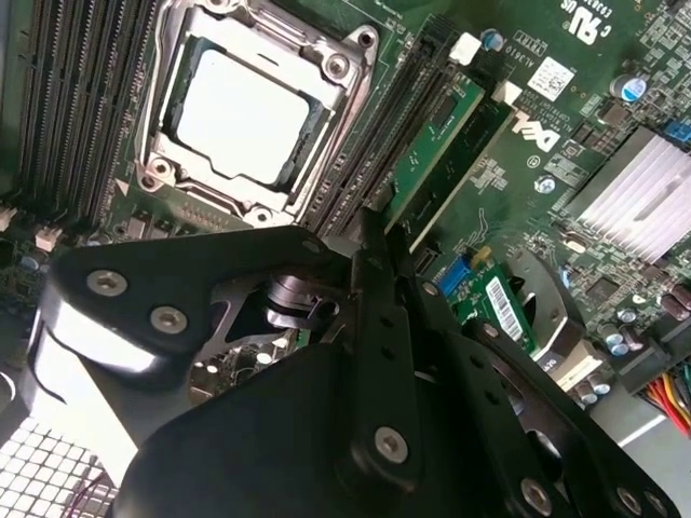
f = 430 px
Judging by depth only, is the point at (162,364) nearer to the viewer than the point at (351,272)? yes
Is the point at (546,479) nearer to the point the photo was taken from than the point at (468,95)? yes
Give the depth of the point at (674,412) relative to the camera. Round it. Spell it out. eight inches
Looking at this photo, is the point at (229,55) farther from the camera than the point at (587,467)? yes
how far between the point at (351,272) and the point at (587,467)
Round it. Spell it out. three inches
